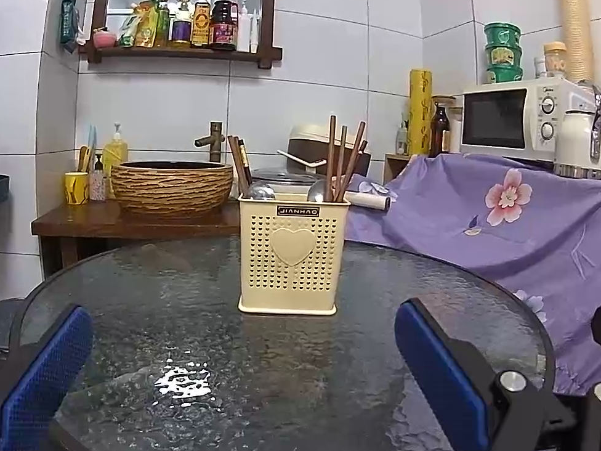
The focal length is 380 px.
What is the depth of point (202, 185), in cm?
105.1
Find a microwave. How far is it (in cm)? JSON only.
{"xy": [510, 119], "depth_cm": 95.1}
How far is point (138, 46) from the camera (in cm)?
126.5
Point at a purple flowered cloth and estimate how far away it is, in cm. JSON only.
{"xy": [442, 200], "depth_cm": 109.1}
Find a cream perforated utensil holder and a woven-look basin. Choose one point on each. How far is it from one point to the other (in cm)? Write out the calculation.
Cream perforated utensil holder: at (292, 236), depth: about 47.6 cm
Woven-look basin: at (145, 186), depth: about 101.7 cm
Offset across the image: about 34.4 cm
Depth offset = 101.7 - 47.6 = 54.1 cm
Straight-line distance = sqrt(offset across the image^2 + depth offset^2) = sqrt(34.4^2 + 54.1^2) = 64.1 cm
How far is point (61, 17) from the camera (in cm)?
102.9
